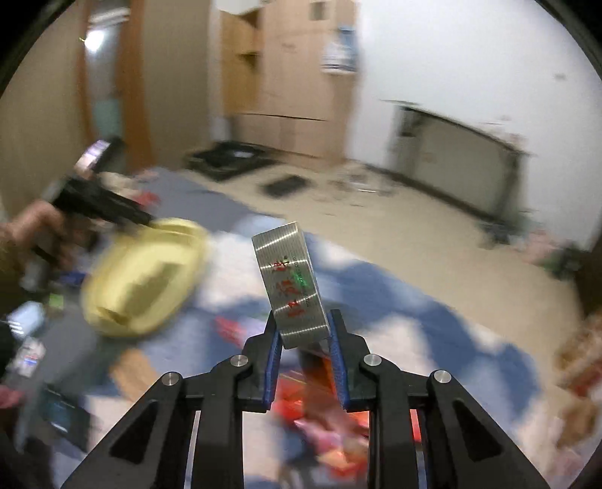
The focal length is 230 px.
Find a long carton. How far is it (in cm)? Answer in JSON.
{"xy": [288, 286], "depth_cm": 9.6}
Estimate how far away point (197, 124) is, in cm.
185.9
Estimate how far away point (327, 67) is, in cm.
137.4
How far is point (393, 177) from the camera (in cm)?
202.0
